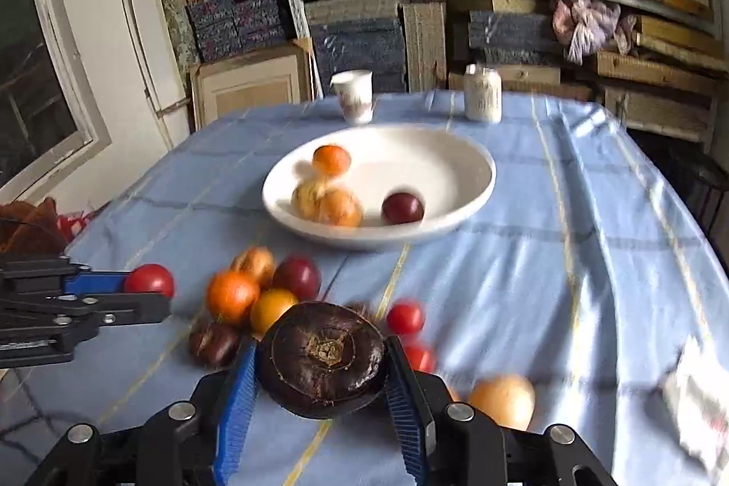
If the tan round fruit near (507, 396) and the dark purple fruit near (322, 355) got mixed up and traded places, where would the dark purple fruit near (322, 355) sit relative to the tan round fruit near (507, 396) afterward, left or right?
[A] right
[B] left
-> A
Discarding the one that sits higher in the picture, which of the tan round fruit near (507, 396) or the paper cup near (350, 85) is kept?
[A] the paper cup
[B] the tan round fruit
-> B
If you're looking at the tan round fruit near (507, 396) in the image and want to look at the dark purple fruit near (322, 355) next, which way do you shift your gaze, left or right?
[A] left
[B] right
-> A
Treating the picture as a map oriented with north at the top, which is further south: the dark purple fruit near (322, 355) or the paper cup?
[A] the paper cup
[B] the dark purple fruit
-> B
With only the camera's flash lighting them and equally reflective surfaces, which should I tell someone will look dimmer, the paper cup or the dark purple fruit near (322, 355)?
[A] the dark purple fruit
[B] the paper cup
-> B
